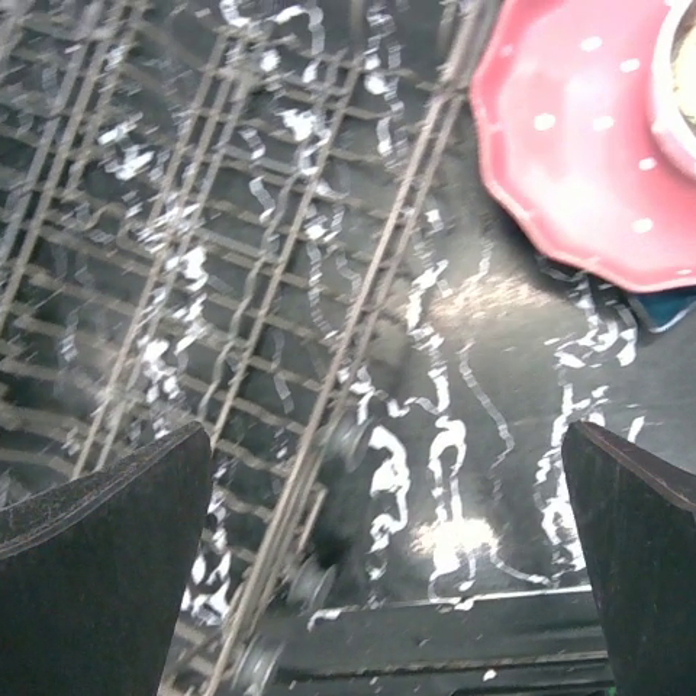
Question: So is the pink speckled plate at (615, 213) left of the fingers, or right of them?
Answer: Right.

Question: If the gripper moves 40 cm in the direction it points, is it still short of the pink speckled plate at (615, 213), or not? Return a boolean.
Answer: False

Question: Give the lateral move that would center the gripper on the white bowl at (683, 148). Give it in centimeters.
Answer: Right: 14.5 cm.

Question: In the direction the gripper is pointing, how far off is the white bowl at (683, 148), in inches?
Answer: Around 7.1 in.

